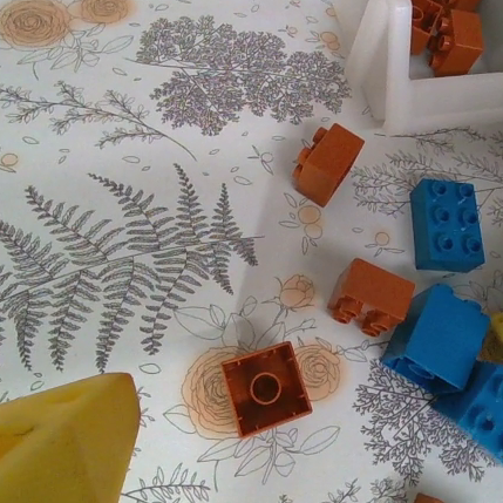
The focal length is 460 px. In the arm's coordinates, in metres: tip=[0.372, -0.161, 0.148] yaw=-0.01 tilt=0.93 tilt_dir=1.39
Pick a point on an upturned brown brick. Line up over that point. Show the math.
Upturned brown brick: at (266, 386)
Spot straight below the gripper: (267, 421)
Gap right in the image ≈ 0.000 m
Gap up in the image ≈ 0.014 m
Image right, in the arm's axes = (cos(yaw), sin(yaw)) = (cos(-0.01), sin(-0.01)) = (1.000, -0.010)
Image up, in the arm's axes = (-sin(yaw), cos(yaw)) = (0.010, 1.000)
Move = gap right × image right + gap up × image up = 0.000 × (1.000, -0.010) + 0.014 × (0.010, 1.000) = (0.000, 0.014) m
Target = tip + move = (0.372, -0.161) + (0.000, 0.014) = (0.372, -0.147) m
Length of the move = √(0.000² + 0.014²) = 0.014 m
Already lined up (within 0.02 m)? 0.014 < 0.02, so yes
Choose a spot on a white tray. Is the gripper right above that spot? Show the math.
White tray: at (454, 89)
Spot straight below the gripper: (267, 421)
Gap right in the image ≈ 0.094 m
Gap up in the image ≈ 0.169 m
Image right, in the arm's axes = (cos(yaw), sin(yaw)) = (cos(-0.01), sin(-0.01)) = (1.000, -0.010)
Image up, in the arm's axes = (-sin(yaw), cos(yaw)) = (0.010, 1.000)
Move = gap right × image right + gap up × image up = 0.094 × (1.000, -0.010) + 0.169 × (0.010, 1.000) = (0.096, 0.168) m
Target = tip + move = (0.372, -0.161) + (0.096, 0.168) = (0.468, 0.007) m
Length of the move = √(0.096² + 0.168²) = 0.193 m
Lined up (within 0.02 m)? 0.193 ≥ 0.02, so no
